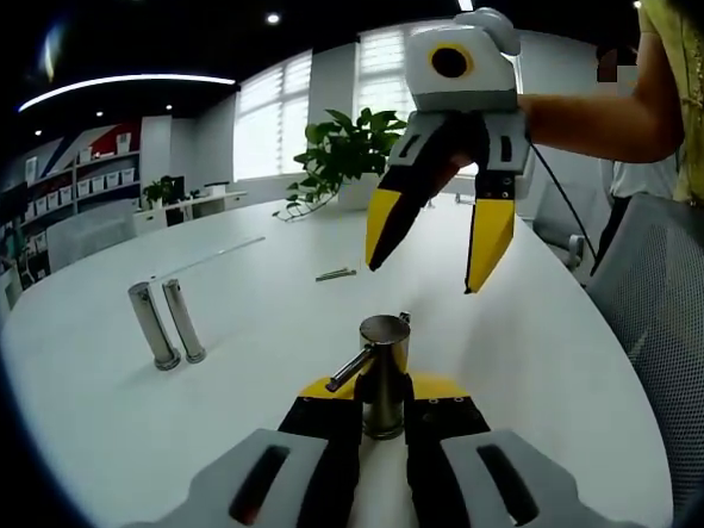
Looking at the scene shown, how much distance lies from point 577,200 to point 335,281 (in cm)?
185.7

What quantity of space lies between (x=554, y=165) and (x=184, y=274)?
2.54 m

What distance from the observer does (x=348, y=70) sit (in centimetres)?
228.0

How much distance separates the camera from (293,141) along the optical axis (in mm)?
3045

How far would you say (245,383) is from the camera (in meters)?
0.14

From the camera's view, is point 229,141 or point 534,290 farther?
point 229,141

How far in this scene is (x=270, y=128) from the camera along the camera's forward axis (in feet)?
10.46

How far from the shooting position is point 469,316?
0.21m

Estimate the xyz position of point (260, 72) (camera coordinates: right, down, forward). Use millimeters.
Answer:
(-1605, -3101, 3037)

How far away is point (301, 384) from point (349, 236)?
1.244 feet

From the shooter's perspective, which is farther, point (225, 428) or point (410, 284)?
point (410, 284)

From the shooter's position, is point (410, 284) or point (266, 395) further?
point (410, 284)

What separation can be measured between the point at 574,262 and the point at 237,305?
169.0 cm

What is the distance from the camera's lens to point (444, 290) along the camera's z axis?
0.26 meters

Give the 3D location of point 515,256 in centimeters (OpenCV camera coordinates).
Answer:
(27.1, -1.2, 35.6)

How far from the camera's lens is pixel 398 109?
2.19m

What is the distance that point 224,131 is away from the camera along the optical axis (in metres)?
3.71
